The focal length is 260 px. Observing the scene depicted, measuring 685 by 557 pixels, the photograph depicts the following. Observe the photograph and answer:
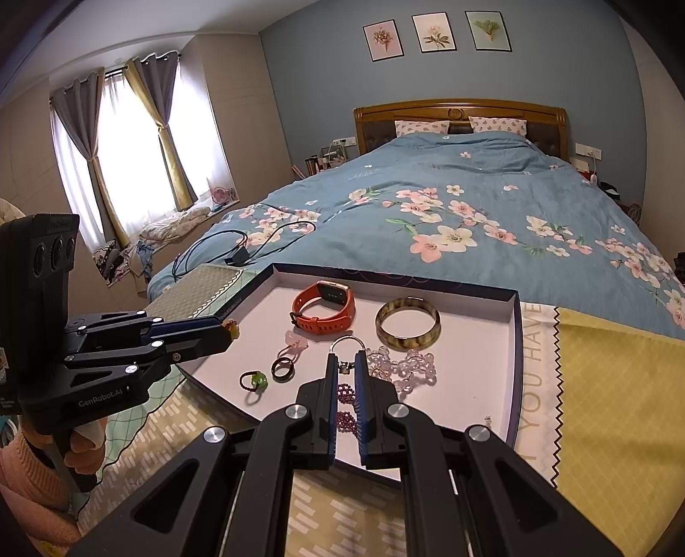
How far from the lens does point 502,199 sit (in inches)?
28.31

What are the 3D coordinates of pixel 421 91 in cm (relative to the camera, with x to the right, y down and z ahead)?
(64.1, -168.4, 160.8)

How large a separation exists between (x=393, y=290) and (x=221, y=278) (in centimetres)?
29.5

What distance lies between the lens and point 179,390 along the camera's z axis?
0.754ft

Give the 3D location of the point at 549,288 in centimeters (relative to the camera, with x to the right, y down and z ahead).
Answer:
(33.9, -1.4, 33.7)

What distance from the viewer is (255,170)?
7.712 ft

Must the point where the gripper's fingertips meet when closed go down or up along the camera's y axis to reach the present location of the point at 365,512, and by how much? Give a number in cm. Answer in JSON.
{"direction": "down", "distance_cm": 9.8}

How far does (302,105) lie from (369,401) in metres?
2.944

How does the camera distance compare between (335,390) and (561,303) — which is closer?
(335,390)

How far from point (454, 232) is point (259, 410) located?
1.623 feet

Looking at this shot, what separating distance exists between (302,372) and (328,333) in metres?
0.050

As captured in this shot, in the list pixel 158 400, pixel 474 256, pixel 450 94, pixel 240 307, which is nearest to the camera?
pixel 158 400

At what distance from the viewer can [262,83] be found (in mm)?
2041

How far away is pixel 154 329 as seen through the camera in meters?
0.139

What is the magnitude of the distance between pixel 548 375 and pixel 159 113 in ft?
9.600

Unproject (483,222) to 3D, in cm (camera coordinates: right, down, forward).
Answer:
(34.9, -18.6, 57.3)

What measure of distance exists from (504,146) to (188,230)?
244.5cm

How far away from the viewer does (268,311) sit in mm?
311

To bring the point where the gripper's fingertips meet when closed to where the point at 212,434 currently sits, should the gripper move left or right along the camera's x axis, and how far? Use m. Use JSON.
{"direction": "left", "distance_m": 0.040}

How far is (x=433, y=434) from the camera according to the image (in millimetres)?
67

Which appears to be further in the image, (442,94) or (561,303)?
(442,94)

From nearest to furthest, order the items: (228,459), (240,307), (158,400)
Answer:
1. (228,459)
2. (158,400)
3. (240,307)

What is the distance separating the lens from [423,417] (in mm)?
76

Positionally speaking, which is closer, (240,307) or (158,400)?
(158,400)

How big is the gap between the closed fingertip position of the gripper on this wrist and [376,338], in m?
0.117

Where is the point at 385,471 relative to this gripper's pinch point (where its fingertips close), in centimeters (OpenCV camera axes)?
(2.6, 7.8, 1.4)

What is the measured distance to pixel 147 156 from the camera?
1.665 metres
